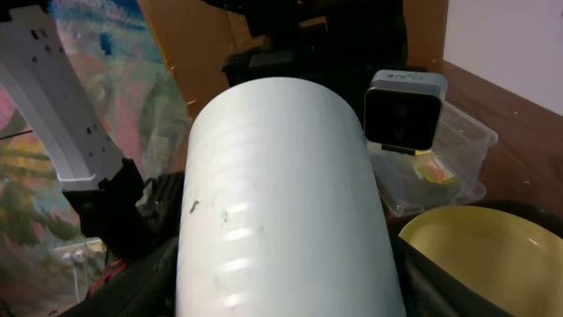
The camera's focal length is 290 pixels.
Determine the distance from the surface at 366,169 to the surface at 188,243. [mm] approx. 62 millimetres
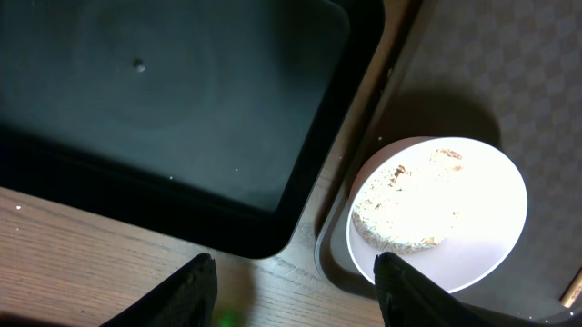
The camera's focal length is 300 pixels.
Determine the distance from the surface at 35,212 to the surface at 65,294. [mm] approx. 84 millimetres
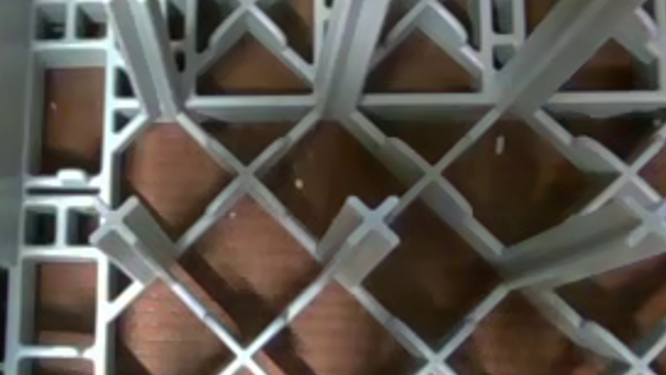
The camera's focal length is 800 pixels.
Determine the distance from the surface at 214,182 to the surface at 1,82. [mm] approx. 74 millimetres
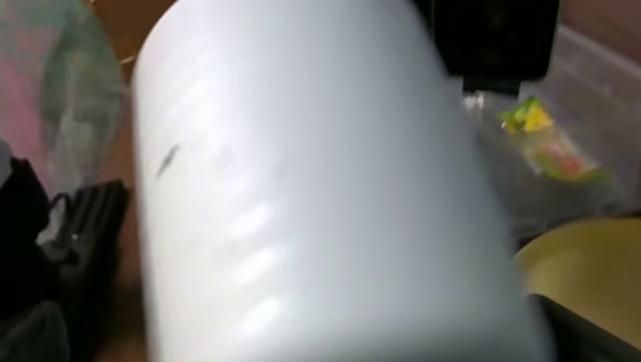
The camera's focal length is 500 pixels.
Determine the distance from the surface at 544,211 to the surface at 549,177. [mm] approx. 41 millimetres
